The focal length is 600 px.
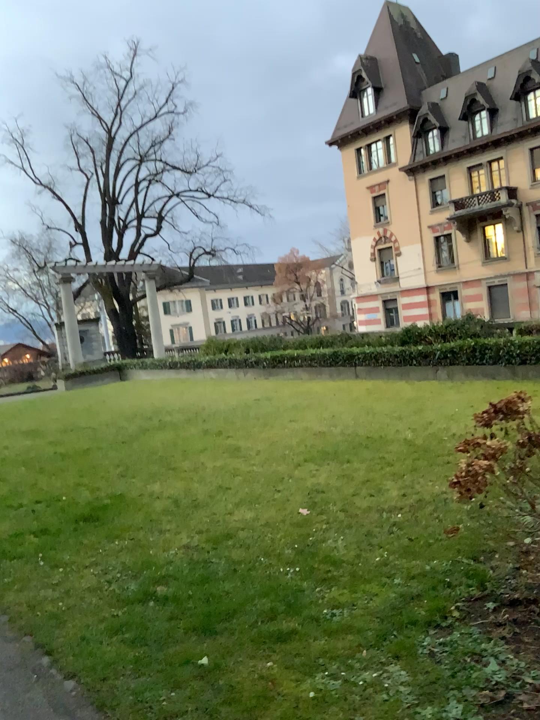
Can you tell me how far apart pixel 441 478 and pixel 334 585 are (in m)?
1.94

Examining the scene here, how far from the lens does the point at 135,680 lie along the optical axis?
2.64 m

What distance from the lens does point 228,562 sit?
3.85 metres

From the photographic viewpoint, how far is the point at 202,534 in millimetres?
4430

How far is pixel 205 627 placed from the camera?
10.1 ft

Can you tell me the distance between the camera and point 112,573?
3.89 metres

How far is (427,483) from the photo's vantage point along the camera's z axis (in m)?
4.81

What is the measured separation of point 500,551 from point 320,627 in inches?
37.3

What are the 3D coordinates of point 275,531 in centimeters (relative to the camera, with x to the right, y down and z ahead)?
(5, 129, 430)

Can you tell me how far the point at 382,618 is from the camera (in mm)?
2891

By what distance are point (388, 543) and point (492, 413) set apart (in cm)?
120

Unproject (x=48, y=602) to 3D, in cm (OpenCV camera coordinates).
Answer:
(-133, 151, 362)

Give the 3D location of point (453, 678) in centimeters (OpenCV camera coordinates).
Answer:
(73, 130, 239)

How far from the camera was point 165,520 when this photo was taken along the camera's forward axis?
4840 mm

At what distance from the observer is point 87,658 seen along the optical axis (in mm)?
2904
